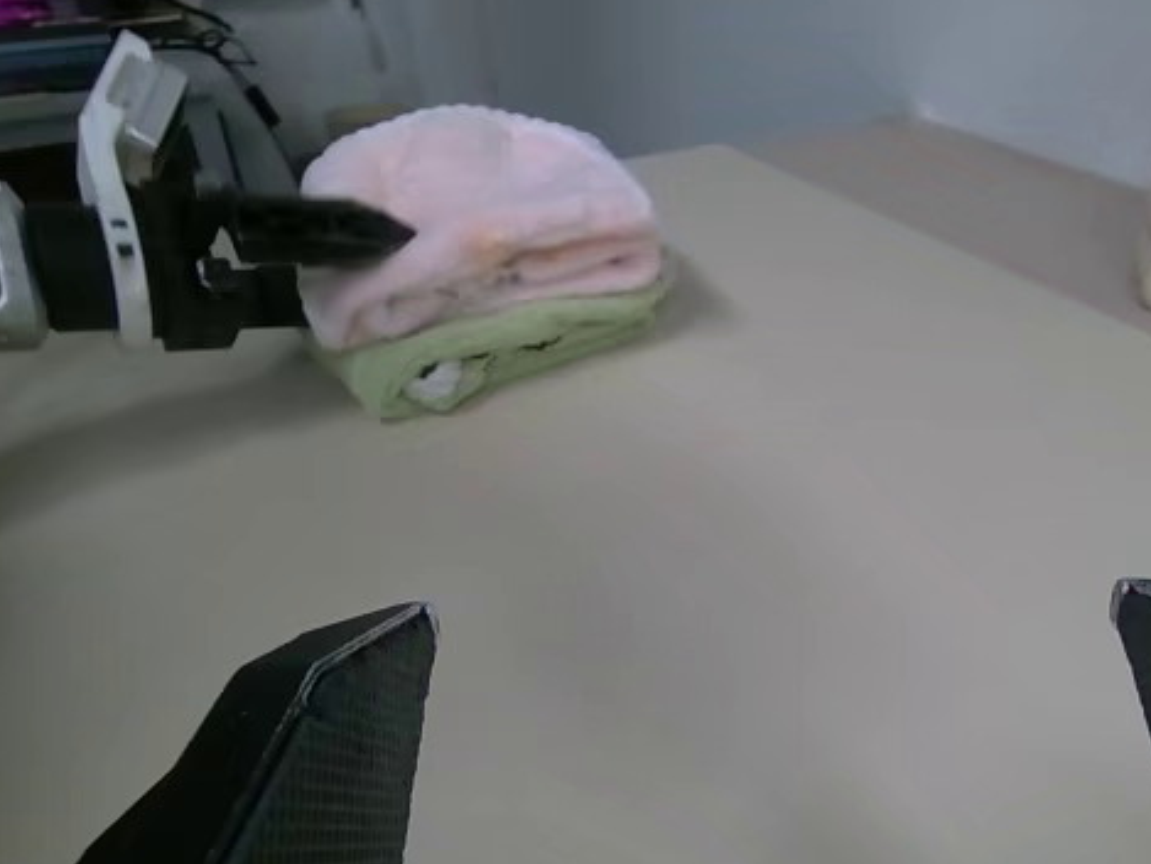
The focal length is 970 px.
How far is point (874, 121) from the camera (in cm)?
83.9
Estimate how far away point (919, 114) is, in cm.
84.0
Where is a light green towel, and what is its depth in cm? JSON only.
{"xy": [452, 364], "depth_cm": 42.9}
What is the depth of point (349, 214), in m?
0.396
